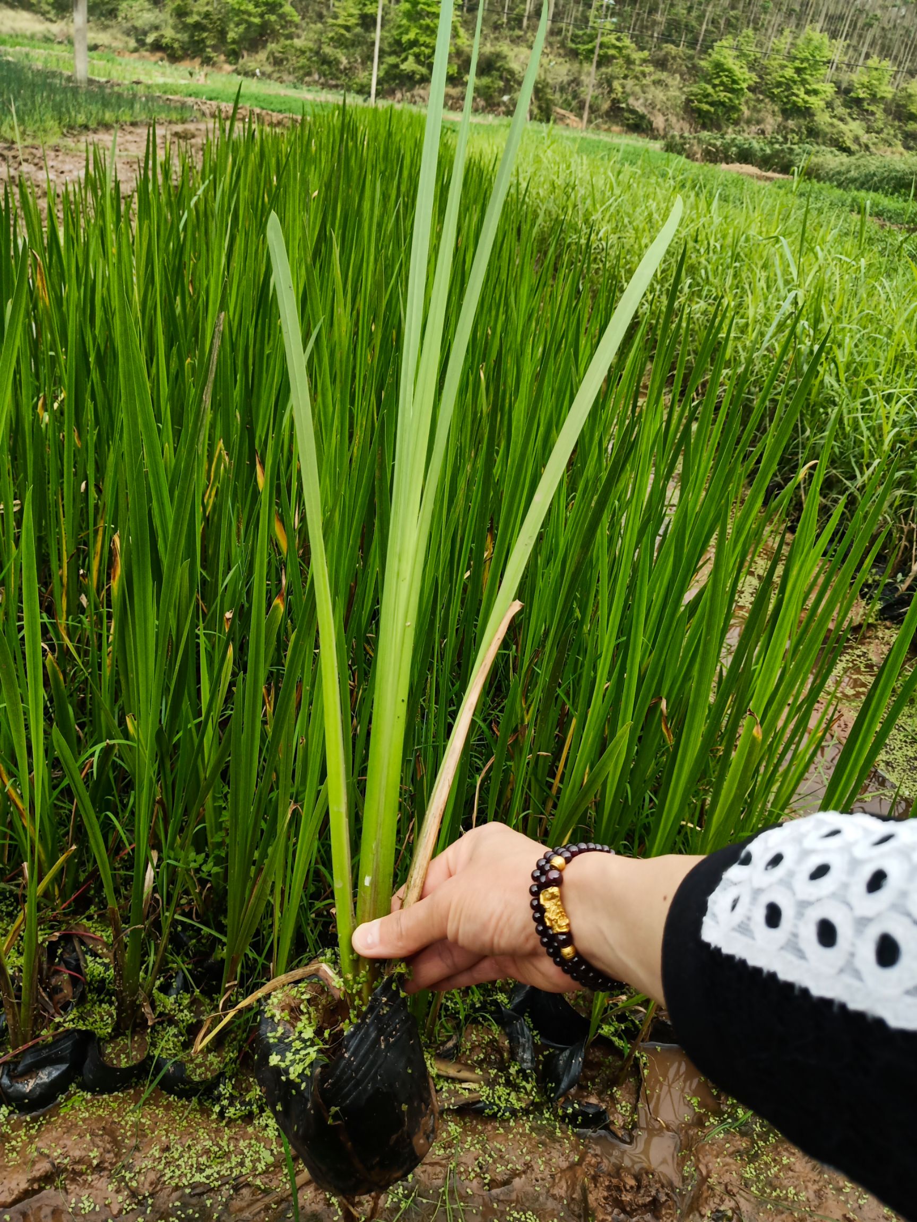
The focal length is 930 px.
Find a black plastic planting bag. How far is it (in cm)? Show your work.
Location: (356, 1098)
Edges: (358, 1195), (375, 990)
Size in pixels = sqrt((375 - 358)^2 + (1195 - 990)^2) = 206 px
Physical size: about 10.3 cm
Distance from the camera = focal length * physical size / size in pixels = 930 * 10.3 / 206 = 46.5 cm
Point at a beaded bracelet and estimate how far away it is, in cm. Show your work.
Location: (559, 918)
Edges: (549, 849), (578, 984)
Size in pixels = sqrt((578 - 549)^2 + (984 - 849)^2) = 138 px
Physical size: about 6.6 cm
Distance from the camera = focal length * physical size / size in pixels = 930 * 6.6 / 138 = 44.5 cm
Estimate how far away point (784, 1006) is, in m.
0.32
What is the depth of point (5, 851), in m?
0.64
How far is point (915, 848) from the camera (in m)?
0.31
